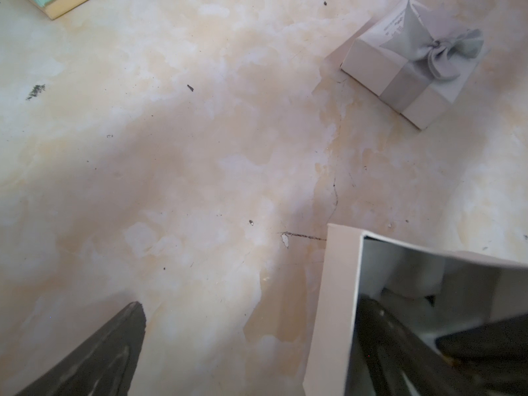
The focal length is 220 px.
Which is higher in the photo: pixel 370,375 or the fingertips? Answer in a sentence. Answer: The fingertips are higher in the photo.
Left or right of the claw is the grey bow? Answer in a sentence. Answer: With respect to the fingers, the grey bow is located on the right.
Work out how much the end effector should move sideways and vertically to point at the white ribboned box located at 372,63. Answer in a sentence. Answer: The lateral and vertical move bringing the gripper in line with the white ribboned box located at 372,63 is 8.9 centimetres to the right and 9.1 centimetres up.
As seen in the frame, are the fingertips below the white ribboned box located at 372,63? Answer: Yes.
